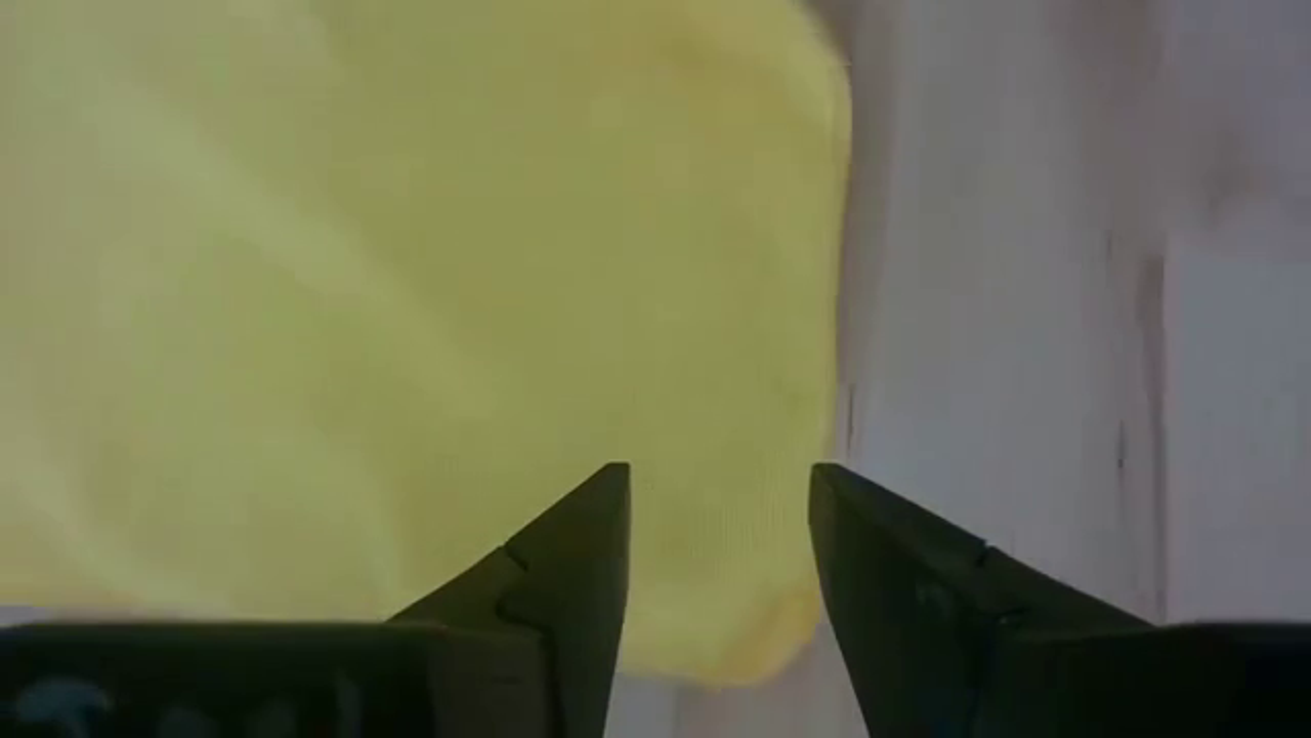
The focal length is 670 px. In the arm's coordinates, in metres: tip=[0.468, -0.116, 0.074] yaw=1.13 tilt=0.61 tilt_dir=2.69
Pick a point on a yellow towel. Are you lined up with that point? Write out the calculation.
Yellow towel: at (420, 236)
Where the gripper would land, going straight down: (692, 511)
Offset right in the image: about -0.085 m
Offset up in the image: about 0.084 m
Image right, in the arm's axes = (cos(yaw), sin(yaw)) = (cos(1.13), sin(1.13)) = (0.427, 0.904)
Image up, in the arm's axes = (-sin(yaw), cos(yaw)) = (-0.904, 0.427)
Move = offset right * image right + offset up * image up = -0.085 * (0.427, 0.904) + 0.084 * (-0.904, 0.427) = (-0.112, -0.041) m
Target = tip + move = (0.468, -0.116) + (-0.112, -0.041) = (0.356, -0.157) m
Distance to move = sqrt((-0.112)^2 + (-0.041)^2) = 0.119 m
Lined up (within 0.02 m)? 0.119 >= 0.02, so no
